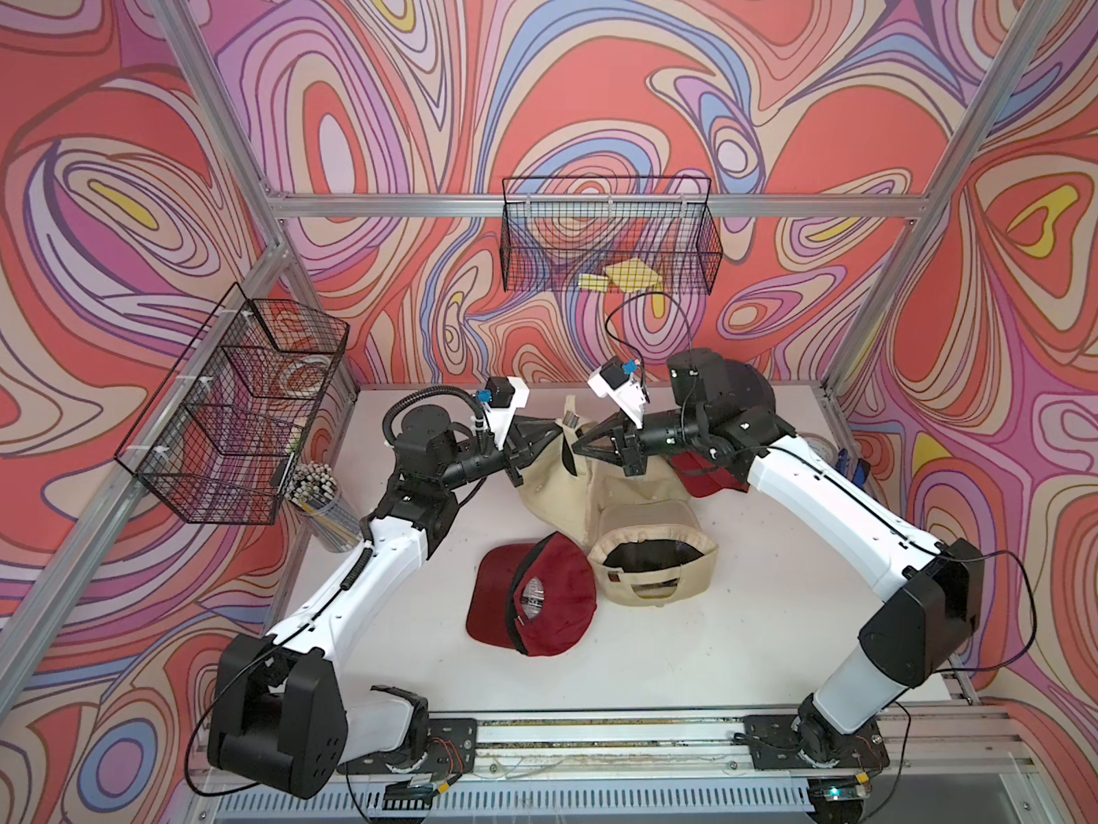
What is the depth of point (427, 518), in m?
0.585
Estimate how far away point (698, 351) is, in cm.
63.0
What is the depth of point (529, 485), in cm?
74.2
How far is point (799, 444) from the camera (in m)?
0.555
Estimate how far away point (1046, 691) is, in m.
0.713
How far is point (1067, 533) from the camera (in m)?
0.672
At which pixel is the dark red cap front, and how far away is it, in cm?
(539, 598), 89.0 cm
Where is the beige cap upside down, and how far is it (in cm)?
(643, 554), 89.2 cm
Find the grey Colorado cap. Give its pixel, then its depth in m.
(725, 384), 0.603 m
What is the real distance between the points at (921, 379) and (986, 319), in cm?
16.5
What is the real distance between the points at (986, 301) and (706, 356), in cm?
55.3
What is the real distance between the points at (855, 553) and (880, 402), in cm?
74.5
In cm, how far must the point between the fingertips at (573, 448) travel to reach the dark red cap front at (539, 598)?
32.8
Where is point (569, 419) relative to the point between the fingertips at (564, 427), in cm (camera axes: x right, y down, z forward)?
0.7, -1.1, -1.4
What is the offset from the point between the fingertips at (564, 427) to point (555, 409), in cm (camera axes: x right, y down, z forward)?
-1.2, -2.4, -1.9
